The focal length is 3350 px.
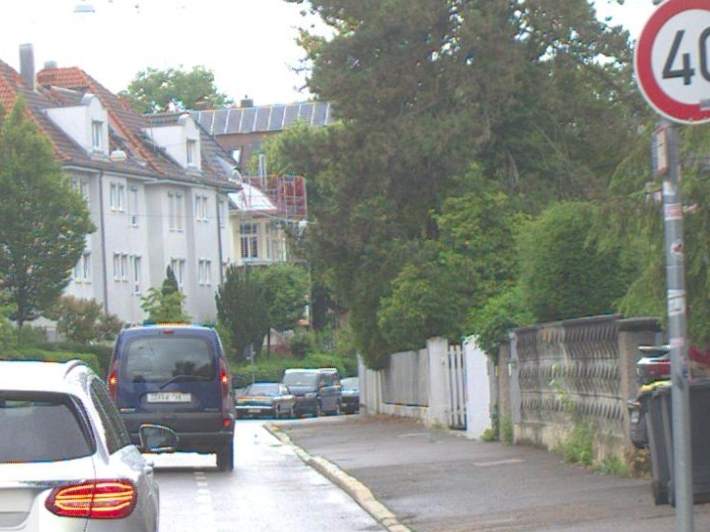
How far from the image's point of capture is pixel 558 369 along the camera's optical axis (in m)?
40.8

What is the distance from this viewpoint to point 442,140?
60735mm

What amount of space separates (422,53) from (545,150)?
3.51 m

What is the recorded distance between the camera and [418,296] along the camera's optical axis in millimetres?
60040

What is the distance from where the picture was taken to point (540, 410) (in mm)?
43109

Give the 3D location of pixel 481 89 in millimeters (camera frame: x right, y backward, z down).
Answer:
(2591, -69033, -3604)

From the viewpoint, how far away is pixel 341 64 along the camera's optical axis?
6649 centimetres

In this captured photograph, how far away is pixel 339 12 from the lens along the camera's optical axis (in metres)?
65.8

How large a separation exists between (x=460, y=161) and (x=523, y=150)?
4.03ft

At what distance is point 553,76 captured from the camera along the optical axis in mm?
64774

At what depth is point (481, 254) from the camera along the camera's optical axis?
2342 inches

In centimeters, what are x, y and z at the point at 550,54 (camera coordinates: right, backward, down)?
(372, -6441, -401)

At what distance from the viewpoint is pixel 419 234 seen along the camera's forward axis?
60.9 m

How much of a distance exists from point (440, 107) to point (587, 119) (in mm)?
6695

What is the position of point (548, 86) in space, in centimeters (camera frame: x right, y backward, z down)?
(368, -6429, -339)
